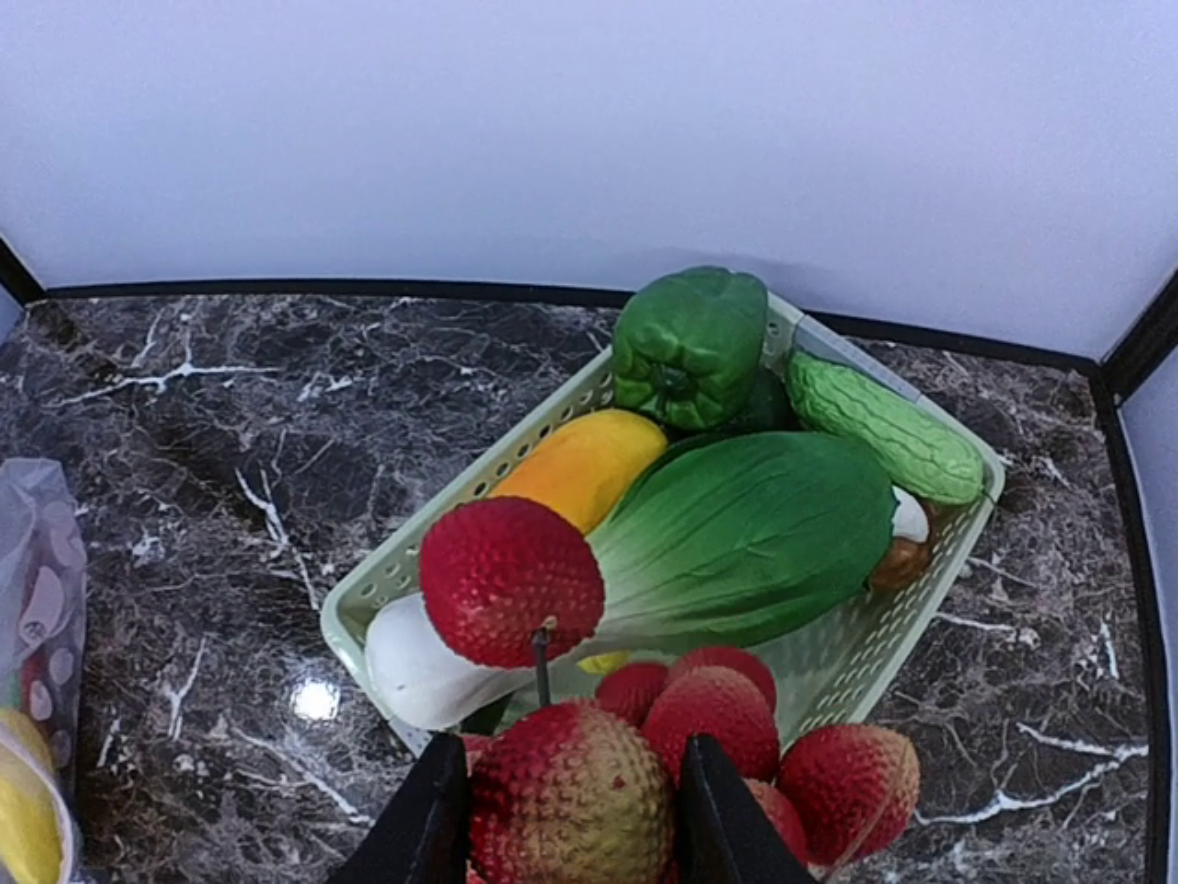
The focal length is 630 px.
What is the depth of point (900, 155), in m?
0.334
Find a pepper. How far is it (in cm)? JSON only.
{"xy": [689, 336], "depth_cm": 27.8}
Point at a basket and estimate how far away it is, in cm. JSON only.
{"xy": [836, 663], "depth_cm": 31.1}
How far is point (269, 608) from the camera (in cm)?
35.5
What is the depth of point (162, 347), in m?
0.481
